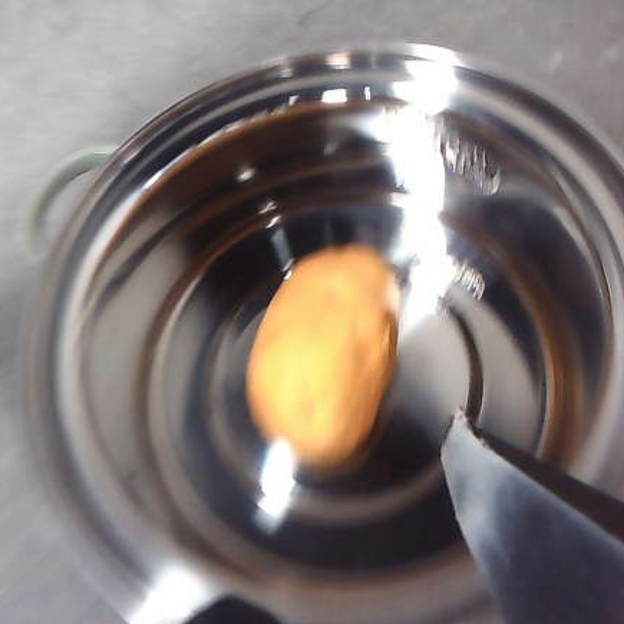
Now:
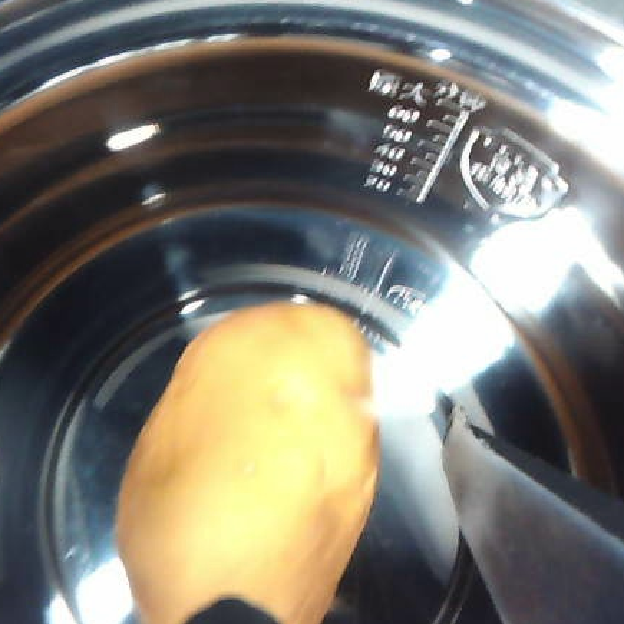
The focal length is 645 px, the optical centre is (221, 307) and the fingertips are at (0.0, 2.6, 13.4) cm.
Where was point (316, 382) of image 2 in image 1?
[351, 288]
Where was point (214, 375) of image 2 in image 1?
[297, 289]
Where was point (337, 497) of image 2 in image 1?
[364, 345]
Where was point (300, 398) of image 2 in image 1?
[342, 296]
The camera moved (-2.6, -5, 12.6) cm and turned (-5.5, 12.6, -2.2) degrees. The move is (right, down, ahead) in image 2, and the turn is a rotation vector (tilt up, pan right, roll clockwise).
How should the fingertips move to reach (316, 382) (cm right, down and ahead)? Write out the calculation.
Same point in image 1: (351, 288)
Lens distortion: small
With the camera's turn undone = (351, 288) rotated by (5.5, -12.6, 2.2) degrees = (210, 229)
Shift in y = 229 - 382 = -153 px
Pixels from centre = 229 - 307 = -78 px
Depth = (focal length * move down - pixels from centre * move ahead) / shift = (645 * (-5) - (-78) * 12.6) / (-153) = (-3225 - (-982.8)) / (-153) = -2242.2 / (-153) = 14.7 cm
Right of the camera = (x - centre x) * depth / focal length = (316 - 221) * 14.7 / 645 = 2.2 cm
Down from the camera = (y - centre y) * depth / focal length = (382 - 307) * 14.7 / 645 = 1.7 cm
Offset = (right, down, depth) - fingertips = (2.2, 1.7, 14.7) - (0.0, 2.6, 13.4) = (2.2, -0.9, 1.3) cm
If I closed now, would that point be between the fingertips? maybe
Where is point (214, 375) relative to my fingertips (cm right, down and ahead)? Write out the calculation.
Same point in image 1: (297, 289)
Lens distortion: small
With the camera's turn undone = (297, 289) rotated by (5.5, -12.6, 2.2) degrees = (156, 227)
Shift in y = 227 - 375 = -148 px
Pixels from centre = 227 - 307 = -80 px
Depth = (focal length * move down - pixels from centre * move ahead) / shift = (645 * (-5) - (-80) * 12.6) / (-148) = (-3225 - (-1008)) / (-148) = -2217 / (-148) = 15.0 cm
Right of the camera = (x - centre x) * depth / focal length = (214 - 221) * 15.0 / 645 = -0.2 cm
Down from the camera = (y - centre y) * depth / focal length = (375 - 307) * 15.0 / 645 = 1.6 cm
Offset = (right, down, depth) - fingertips = (-0.2, 1.6, 15.0) - (0.0, 2.6, 13.4) = (-0.2, -1.0, 1.6) cm
If I closed now, would that point be between the fingertips? no
